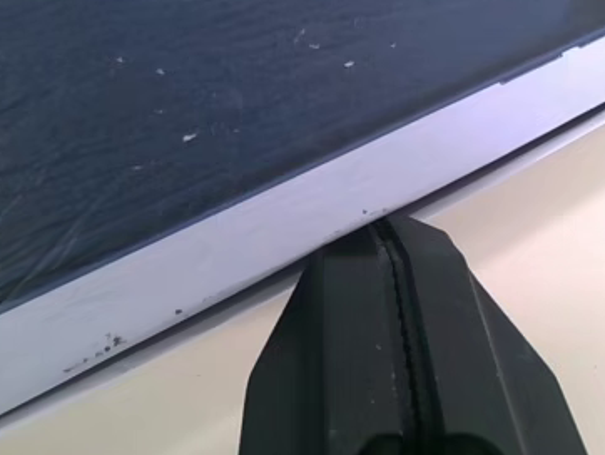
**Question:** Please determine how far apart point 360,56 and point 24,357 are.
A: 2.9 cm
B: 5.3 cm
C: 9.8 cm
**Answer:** B

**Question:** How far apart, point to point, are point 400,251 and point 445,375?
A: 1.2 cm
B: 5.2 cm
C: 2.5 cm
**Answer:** C

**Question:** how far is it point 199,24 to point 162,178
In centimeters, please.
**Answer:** 2.0 cm.

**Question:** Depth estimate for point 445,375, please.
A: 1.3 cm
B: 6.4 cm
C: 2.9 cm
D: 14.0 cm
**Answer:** B

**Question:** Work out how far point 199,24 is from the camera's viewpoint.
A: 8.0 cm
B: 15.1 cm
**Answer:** A

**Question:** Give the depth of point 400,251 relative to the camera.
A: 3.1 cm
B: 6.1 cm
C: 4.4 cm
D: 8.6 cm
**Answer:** D

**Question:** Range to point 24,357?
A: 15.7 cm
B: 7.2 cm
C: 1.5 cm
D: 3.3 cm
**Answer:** B

